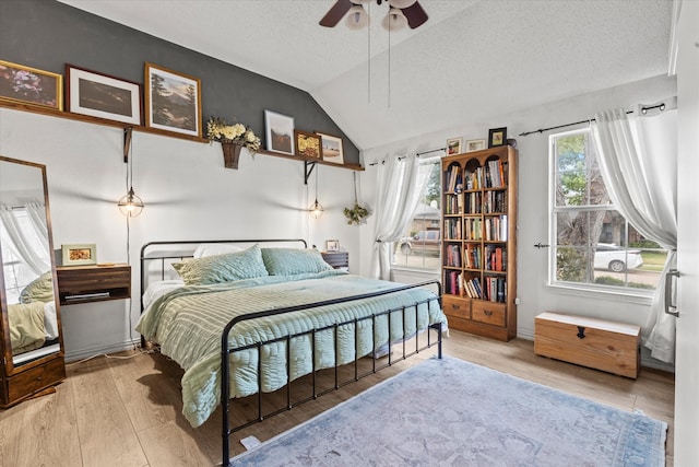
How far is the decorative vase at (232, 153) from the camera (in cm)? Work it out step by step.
Opposite edges: (231, 141), (231, 169)
Actual size ≈ 32.8 cm
Size in pixels = 169 − 141 = 28 px
Focal length ≈ 340 px
Distance = focal length × actual size / size in pixels = 340 × 32.8 / 28 = 398.3 cm
